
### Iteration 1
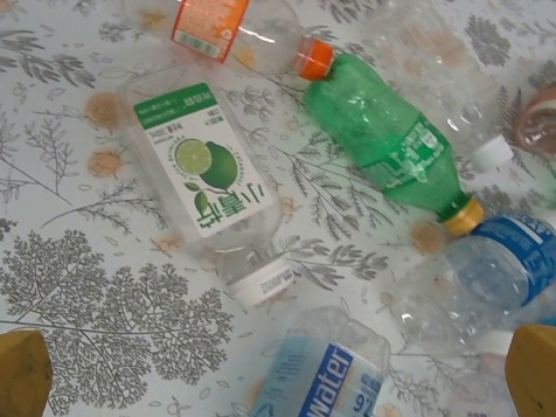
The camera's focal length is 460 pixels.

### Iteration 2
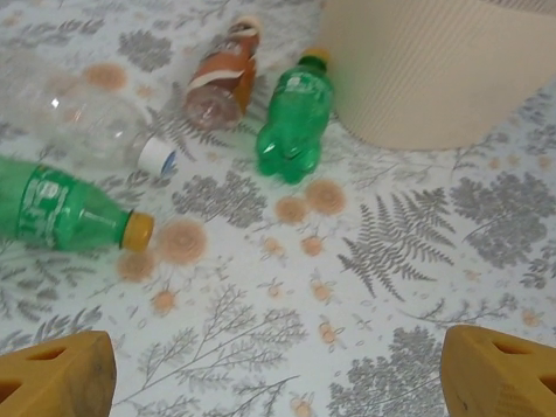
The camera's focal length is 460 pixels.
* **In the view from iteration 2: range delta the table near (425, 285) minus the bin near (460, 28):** 9 centimeters.

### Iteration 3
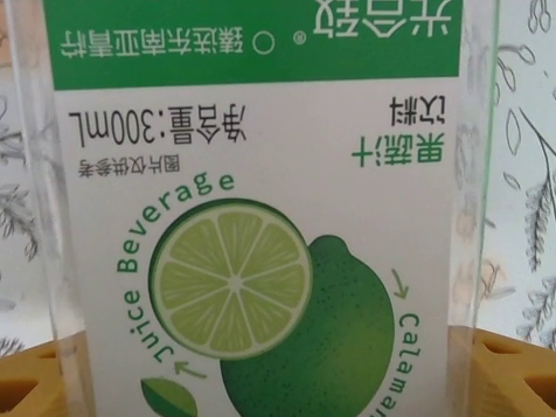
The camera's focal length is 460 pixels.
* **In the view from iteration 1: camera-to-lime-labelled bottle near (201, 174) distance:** 28 centimeters.
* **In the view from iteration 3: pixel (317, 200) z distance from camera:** 6 centimeters.
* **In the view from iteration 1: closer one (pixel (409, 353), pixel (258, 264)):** Pixel (258, 264).
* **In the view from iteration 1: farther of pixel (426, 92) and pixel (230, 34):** Pixel (426, 92).
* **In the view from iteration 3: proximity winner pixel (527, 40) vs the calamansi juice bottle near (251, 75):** The calamansi juice bottle near (251, 75).
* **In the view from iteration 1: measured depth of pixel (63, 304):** 27 centimeters.
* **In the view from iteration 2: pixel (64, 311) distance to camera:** 34 centimeters.
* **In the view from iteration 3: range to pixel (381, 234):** 6 centimeters.
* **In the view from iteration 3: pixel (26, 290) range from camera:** 10 centimeters.
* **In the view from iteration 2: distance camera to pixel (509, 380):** 7 centimeters.
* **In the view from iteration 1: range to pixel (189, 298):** 30 centimeters.
